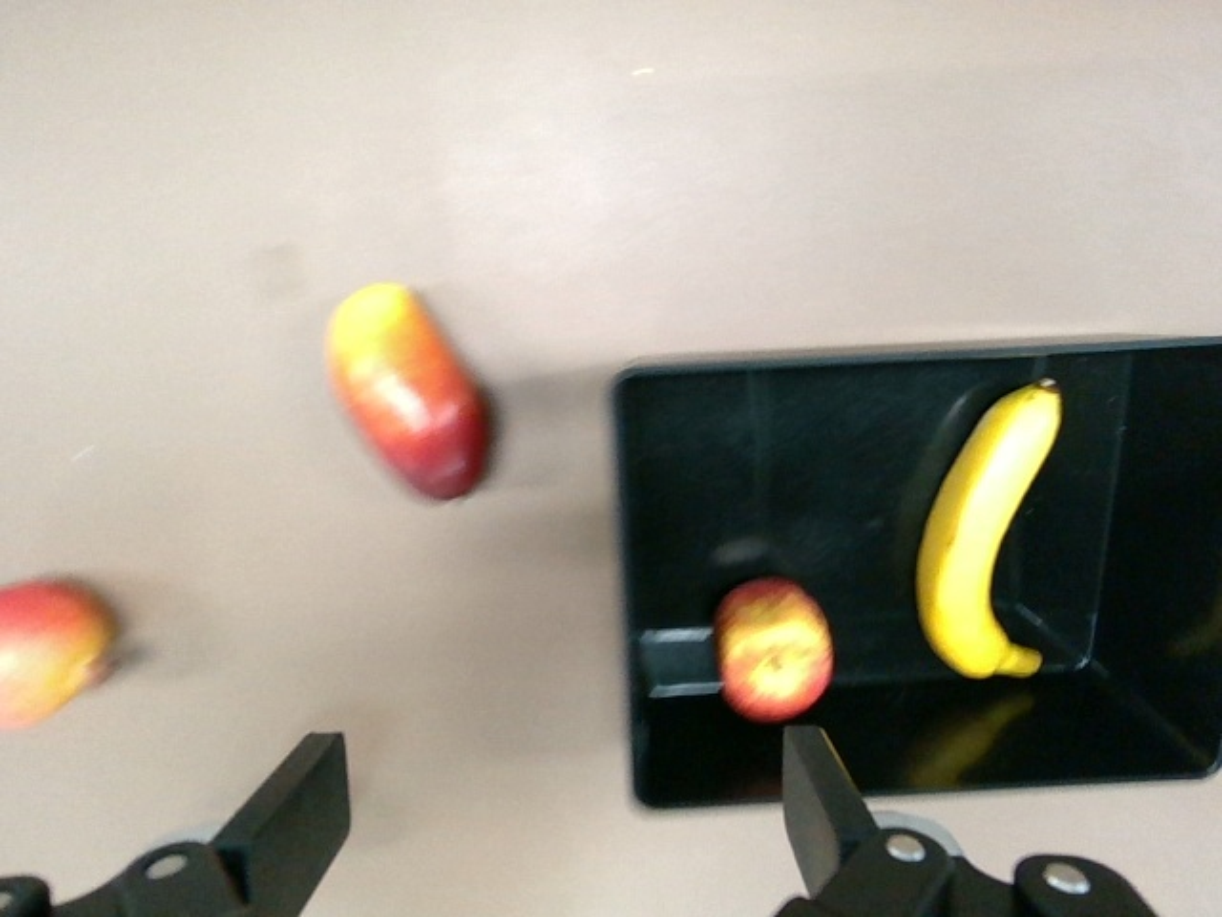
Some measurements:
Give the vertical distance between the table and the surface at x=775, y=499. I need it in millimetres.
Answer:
0 millimetres
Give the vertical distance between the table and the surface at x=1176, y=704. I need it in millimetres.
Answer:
64 millimetres
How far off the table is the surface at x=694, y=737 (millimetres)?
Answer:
38 millimetres
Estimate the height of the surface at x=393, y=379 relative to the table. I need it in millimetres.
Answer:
52 millimetres
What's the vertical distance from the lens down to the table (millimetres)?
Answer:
430 millimetres
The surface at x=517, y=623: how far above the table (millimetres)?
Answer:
0 millimetres
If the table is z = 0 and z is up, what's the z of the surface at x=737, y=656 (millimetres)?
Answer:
54 millimetres
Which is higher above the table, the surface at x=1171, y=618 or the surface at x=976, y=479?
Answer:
the surface at x=1171, y=618
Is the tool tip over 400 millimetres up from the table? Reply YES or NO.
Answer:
NO
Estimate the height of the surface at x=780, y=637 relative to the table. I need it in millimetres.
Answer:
55 millimetres
